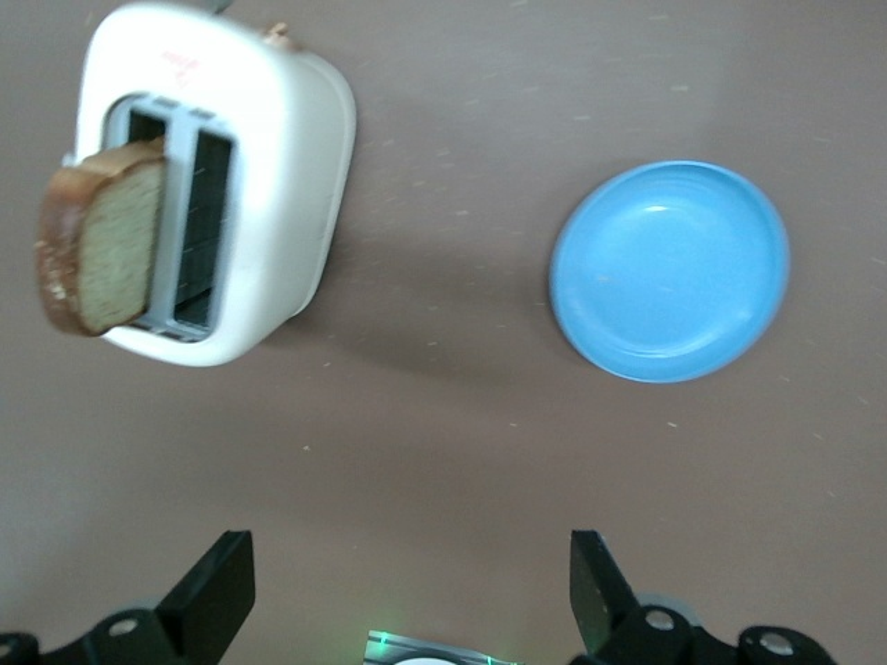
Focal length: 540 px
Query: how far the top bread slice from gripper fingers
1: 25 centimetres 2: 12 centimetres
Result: 1
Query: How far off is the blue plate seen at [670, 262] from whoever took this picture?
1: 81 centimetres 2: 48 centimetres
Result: 2
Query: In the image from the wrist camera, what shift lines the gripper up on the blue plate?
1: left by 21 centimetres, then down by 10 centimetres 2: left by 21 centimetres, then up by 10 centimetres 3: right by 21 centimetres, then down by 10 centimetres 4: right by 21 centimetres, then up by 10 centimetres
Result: 4
